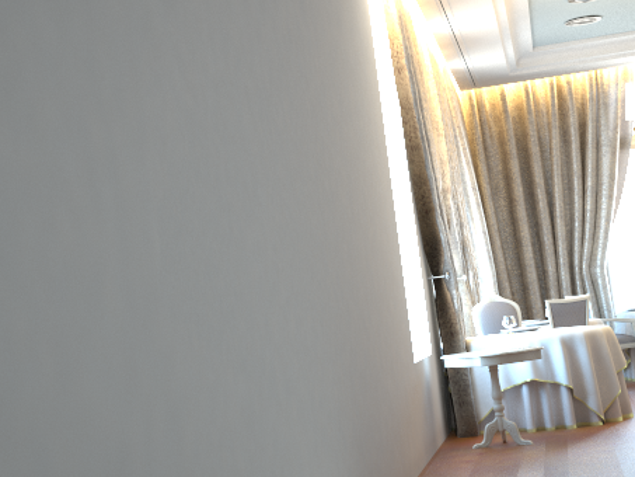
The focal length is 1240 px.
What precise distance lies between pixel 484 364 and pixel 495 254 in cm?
729

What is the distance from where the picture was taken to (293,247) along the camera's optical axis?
18.9 feet

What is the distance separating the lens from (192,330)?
3.99m

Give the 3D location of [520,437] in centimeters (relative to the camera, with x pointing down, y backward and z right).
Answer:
(160, -1042, 163)

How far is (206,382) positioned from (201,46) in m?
1.27

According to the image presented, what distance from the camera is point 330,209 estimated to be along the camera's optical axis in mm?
6893

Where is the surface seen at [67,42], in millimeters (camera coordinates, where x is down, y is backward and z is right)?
(-511, -3184, -649)

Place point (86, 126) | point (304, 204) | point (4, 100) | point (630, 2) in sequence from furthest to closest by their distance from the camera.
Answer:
1. point (630, 2)
2. point (304, 204)
3. point (86, 126)
4. point (4, 100)

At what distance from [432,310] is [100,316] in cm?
874

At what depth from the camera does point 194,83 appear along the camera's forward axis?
439 centimetres

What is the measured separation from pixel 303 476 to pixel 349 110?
338 centimetres

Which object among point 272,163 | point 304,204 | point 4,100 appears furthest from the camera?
point 304,204

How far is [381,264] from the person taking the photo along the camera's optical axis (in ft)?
28.6

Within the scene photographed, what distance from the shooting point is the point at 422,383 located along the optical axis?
33.4ft

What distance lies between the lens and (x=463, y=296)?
1399 centimetres

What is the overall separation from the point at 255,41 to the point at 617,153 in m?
12.4

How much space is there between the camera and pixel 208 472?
3955mm

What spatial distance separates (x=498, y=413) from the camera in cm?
1051

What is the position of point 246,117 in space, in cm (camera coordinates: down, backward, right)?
(-50, -514, -30)

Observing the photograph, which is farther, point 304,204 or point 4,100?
point 304,204

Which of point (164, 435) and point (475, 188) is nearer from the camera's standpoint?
point (164, 435)

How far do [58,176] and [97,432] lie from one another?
64 centimetres

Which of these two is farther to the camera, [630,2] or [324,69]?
[630,2]
